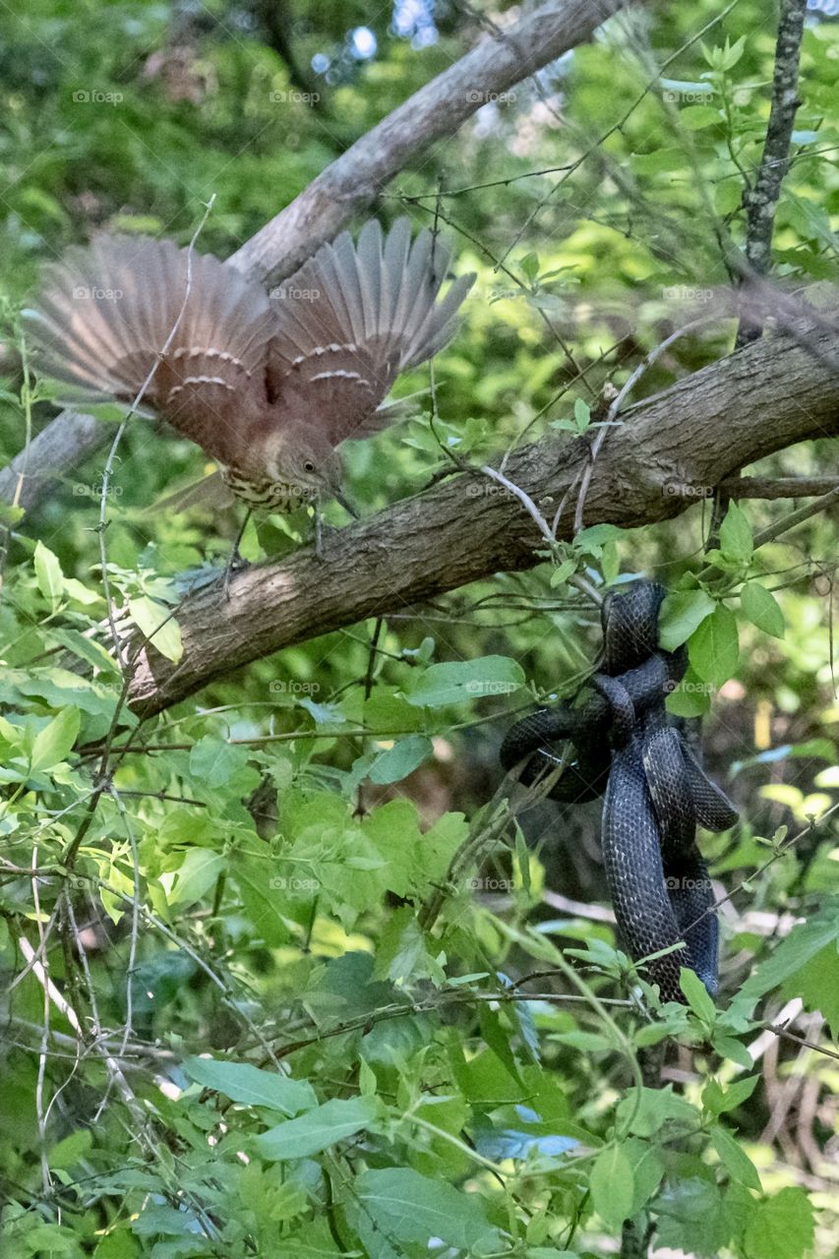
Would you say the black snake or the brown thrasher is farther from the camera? The brown thrasher.
